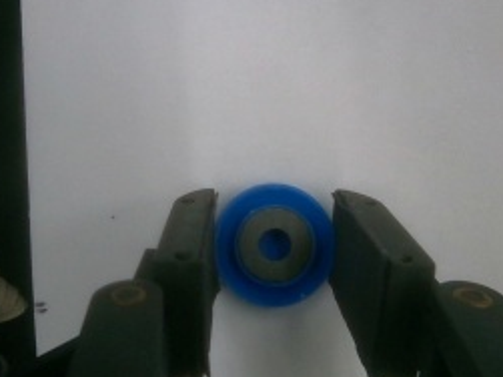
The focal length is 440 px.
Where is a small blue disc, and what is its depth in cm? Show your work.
Position in the image: (273, 223)
Edge pixels: (275, 185), (275, 305)
Size in the image = 305 - 185 = 120 px
Physical size ≈ 2.4 cm
Depth = focal length · physical size / size in the image = 440 · 2.4 / 120 = 8.8 cm
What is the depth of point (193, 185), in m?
0.114
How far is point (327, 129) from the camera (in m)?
0.114
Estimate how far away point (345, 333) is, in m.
0.111
